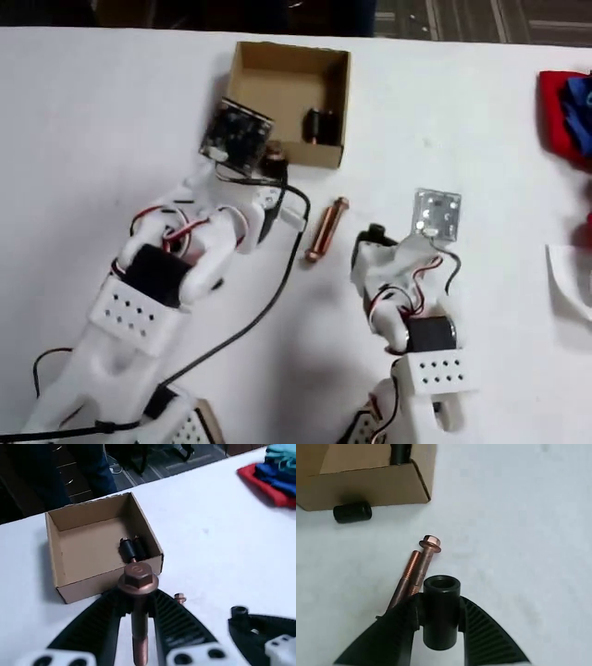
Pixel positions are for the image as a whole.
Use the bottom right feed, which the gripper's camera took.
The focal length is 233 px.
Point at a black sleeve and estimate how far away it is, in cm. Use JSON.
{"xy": [441, 599], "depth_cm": 12.3}
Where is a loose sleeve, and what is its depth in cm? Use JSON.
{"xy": [353, 512], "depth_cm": 23.8}
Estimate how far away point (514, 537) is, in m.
0.205
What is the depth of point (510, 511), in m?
0.214
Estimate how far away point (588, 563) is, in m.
0.184
